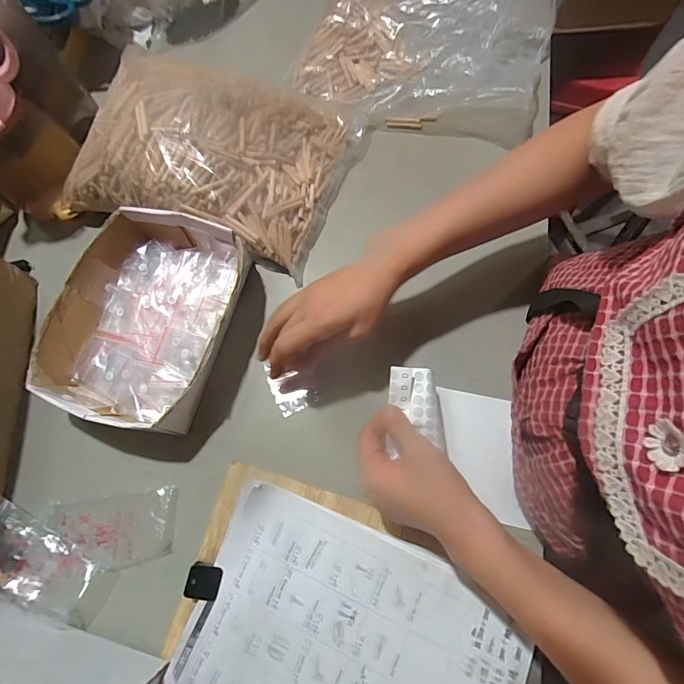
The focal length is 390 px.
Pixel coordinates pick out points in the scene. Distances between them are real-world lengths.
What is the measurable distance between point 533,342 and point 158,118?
492mm

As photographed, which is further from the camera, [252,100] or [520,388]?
[252,100]

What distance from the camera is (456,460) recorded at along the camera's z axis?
1.354 feet

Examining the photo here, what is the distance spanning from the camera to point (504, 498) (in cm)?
39.4

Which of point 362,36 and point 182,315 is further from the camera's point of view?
point 362,36

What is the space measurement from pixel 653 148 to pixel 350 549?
0.411 metres

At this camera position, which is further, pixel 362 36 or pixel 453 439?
pixel 362 36

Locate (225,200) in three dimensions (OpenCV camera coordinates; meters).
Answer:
(-0.139, -0.169, 0.460)

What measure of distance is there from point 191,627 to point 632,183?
1.719 ft

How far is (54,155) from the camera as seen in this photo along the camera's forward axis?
1.671 feet

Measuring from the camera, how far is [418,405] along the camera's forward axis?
378 mm

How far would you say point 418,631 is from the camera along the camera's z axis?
1.163 ft

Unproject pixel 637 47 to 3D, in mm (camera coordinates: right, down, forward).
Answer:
(657, -654, 860)

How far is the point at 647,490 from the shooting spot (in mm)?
206

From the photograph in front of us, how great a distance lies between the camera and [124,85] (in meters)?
0.490

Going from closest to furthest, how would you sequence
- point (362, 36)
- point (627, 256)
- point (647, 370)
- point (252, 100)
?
point (647, 370), point (627, 256), point (252, 100), point (362, 36)

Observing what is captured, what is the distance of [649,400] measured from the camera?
223 millimetres

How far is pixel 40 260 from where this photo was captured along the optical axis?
20.86 inches

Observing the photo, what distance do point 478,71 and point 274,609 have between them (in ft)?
2.229

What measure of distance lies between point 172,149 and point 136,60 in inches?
7.09

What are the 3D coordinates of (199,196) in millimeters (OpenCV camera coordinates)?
(-169, -172, 458)

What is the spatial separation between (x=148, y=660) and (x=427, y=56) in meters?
0.785

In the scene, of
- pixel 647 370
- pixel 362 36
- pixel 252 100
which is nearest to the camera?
pixel 647 370
